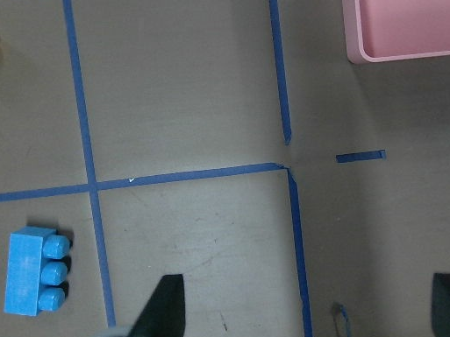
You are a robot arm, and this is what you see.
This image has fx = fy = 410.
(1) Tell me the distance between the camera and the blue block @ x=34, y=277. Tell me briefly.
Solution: 0.467m, roughly.
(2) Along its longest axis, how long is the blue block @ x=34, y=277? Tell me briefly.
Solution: Around 0.101m, longest side.
